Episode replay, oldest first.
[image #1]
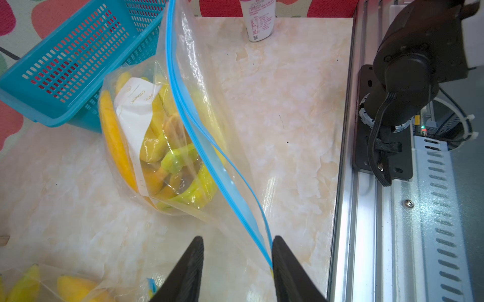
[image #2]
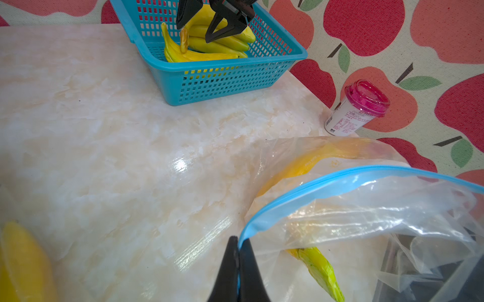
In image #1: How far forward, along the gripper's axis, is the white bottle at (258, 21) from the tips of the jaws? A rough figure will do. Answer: about 0.38 meters
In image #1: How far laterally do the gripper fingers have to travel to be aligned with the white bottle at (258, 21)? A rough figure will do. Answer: right 0.04 meters
